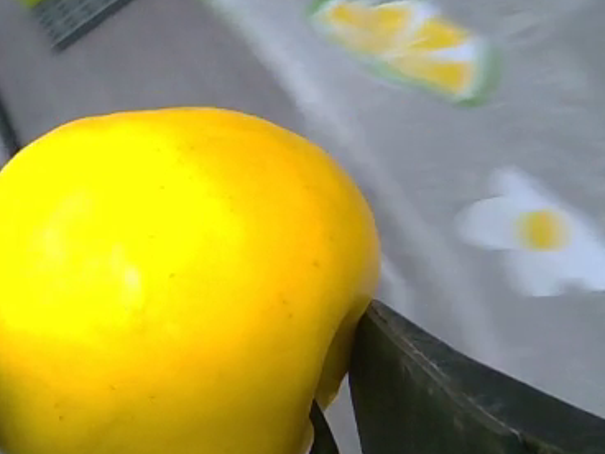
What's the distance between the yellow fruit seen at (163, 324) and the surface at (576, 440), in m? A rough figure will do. Approximately 0.05 m.
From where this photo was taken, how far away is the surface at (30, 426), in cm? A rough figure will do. Approximately 10 cm.
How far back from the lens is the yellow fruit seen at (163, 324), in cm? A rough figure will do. About 9 cm.
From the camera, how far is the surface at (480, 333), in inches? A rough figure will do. 16 in from the camera.
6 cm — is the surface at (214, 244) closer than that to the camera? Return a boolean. false
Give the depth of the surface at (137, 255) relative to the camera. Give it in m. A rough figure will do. It's roughly 0.09 m from the lens.
